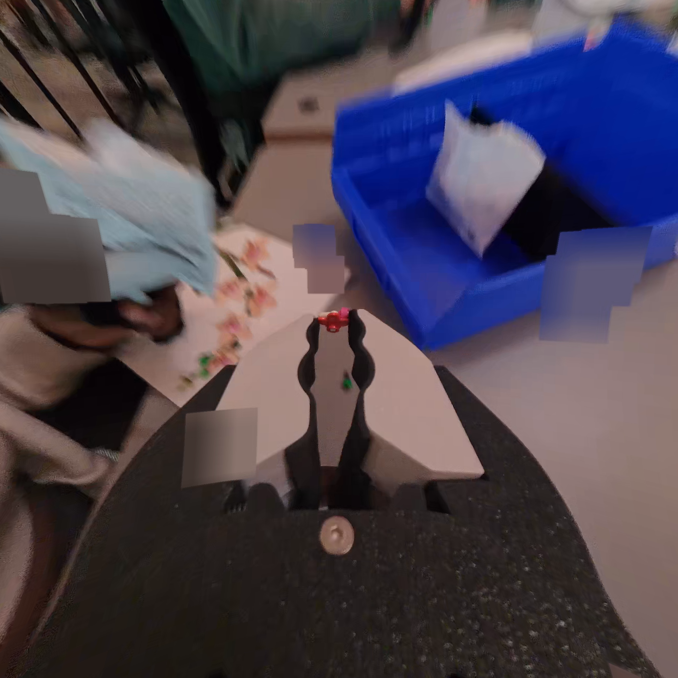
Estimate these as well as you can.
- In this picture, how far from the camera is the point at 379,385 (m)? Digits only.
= 0.09
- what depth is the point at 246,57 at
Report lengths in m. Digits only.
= 0.49
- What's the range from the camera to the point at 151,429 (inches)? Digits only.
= 9
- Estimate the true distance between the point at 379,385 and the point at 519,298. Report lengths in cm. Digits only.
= 16
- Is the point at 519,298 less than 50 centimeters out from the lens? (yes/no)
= yes
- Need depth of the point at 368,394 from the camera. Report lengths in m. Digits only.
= 0.08
